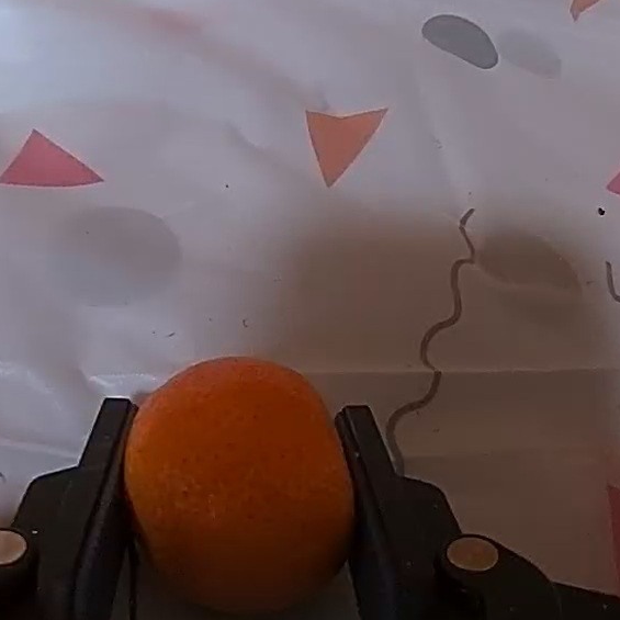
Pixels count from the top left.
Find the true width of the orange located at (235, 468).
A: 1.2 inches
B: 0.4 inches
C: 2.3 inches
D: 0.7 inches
A
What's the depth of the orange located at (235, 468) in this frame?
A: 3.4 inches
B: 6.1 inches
A
